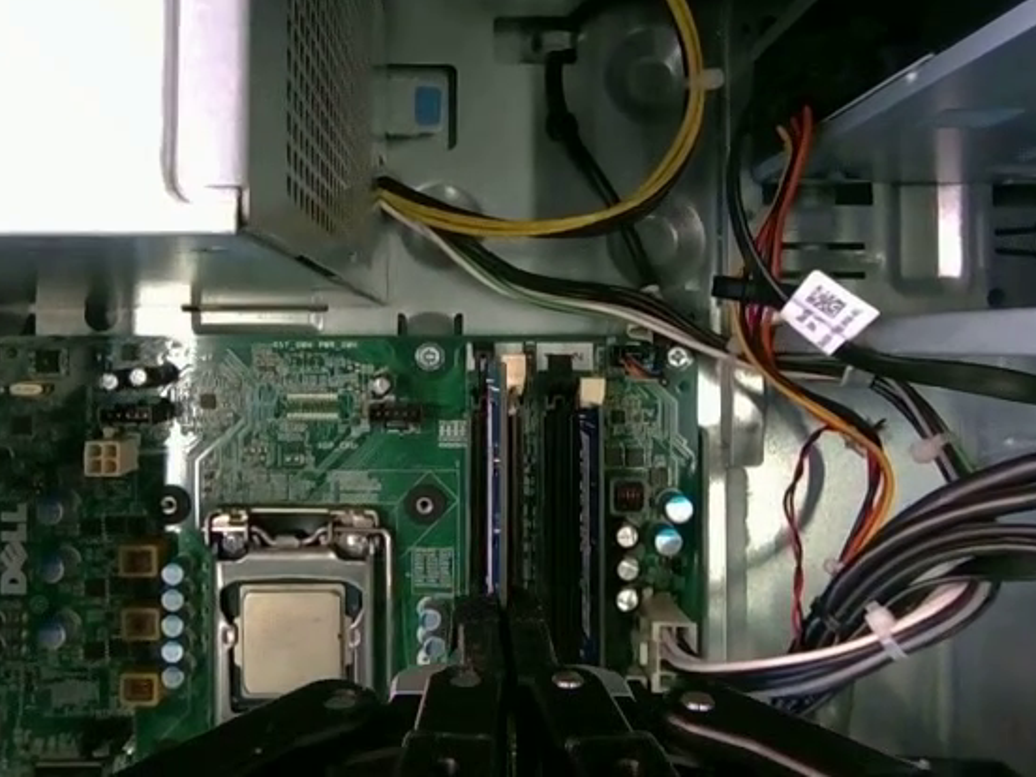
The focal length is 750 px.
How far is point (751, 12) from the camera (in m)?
0.22
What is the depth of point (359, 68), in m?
0.17
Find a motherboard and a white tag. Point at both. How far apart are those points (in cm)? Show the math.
Motherboard: at (136, 537), depth ≈ 21.4 cm
White tag: at (824, 312), depth ≈ 14.0 cm
Offset across the image ≈ 17.4 cm
Depth offset = 21.4 - 14.0 = 7.4 cm
Distance = sqrt(offset across the image^2 + depth offset^2) = sqrt(17.4^2 + 7.4^2) = 18.9 cm
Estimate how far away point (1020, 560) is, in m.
0.14
